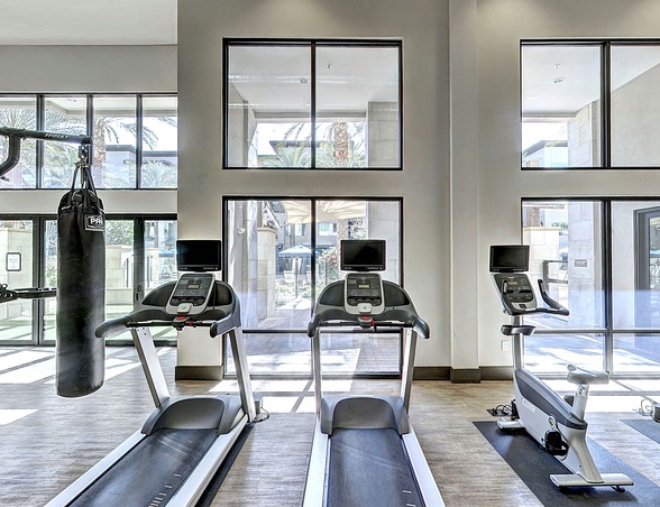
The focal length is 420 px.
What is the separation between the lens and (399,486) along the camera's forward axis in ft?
8.66

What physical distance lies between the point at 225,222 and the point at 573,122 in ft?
15.4

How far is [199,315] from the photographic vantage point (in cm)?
350

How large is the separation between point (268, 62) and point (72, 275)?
3934 mm

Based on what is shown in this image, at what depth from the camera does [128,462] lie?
293 cm

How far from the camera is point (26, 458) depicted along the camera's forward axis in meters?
3.30

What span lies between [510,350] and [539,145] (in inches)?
105

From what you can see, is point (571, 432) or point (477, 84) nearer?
point (571, 432)

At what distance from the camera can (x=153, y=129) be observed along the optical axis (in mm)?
7144

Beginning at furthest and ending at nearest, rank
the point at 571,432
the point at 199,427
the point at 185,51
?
the point at 185,51 → the point at 199,427 → the point at 571,432

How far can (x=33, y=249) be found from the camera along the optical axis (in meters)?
7.06

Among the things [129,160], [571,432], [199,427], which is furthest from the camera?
[129,160]

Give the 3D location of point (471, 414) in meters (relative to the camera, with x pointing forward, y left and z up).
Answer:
(4.19, -1.42, -1.61)

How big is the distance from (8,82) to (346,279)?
7099 millimetres

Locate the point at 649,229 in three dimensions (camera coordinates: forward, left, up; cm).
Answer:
(545, -415, 31)

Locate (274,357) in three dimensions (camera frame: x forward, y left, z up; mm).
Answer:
(5584, 743, -1388)

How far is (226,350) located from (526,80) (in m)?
5.25

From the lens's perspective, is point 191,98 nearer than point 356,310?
No

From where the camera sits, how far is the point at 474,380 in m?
5.16

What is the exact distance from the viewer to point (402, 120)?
533cm

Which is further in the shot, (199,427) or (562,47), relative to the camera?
(562,47)

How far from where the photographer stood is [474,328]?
5.16 m

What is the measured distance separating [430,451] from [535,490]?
2.67 feet
